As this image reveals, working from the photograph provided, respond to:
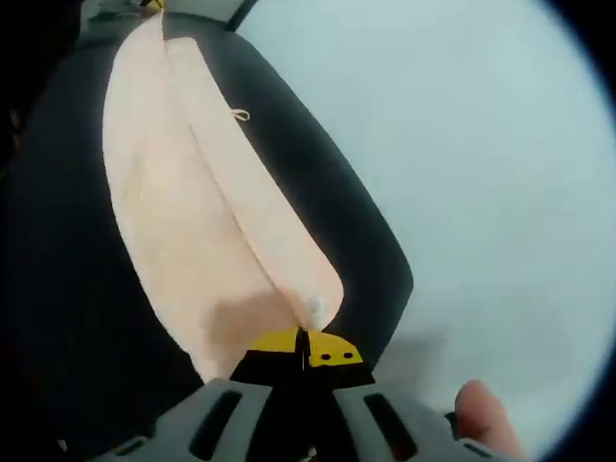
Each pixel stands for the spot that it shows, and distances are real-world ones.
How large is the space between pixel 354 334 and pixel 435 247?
29.3 centimetres

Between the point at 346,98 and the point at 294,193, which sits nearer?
the point at 294,193

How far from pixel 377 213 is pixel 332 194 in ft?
0.50

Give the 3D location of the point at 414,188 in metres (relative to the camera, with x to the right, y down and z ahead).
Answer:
(0.240, -0.096, 0.422)

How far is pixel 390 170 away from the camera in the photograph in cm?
44.9

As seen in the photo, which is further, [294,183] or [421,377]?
[421,377]

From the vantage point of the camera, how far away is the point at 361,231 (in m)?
0.40

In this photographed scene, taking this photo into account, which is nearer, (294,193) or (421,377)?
(294,193)

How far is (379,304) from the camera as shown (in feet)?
1.10

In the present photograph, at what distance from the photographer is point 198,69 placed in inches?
11.65

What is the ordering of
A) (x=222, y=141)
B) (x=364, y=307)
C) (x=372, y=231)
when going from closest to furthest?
(x=222, y=141)
(x=364, y=307)
(x=372, y=231)

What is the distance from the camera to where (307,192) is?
1.128ft

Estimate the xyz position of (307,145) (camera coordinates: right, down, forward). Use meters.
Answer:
(-0.001, -0.183, 0.424)

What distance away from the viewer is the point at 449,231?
0.39 m

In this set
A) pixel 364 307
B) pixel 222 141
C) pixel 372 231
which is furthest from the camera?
pixel 372 231

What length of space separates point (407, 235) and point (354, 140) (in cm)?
27.0

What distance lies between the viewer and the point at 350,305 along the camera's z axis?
11.40 inches

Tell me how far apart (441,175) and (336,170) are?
23.8 centimetres

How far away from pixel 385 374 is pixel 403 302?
406 millimetres

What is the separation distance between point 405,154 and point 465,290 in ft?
1.14

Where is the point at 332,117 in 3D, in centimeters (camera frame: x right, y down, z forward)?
(6.6, -30.5, 50.5)

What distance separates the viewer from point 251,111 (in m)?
0.35

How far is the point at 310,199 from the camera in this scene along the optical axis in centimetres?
34.0
